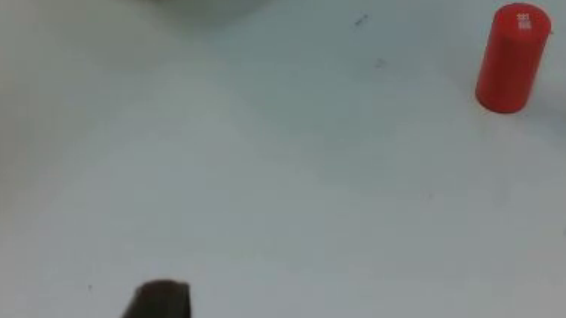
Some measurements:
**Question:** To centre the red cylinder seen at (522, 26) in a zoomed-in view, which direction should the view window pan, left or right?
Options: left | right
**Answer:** right

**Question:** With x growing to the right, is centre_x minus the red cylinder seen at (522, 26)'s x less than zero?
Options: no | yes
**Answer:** yes

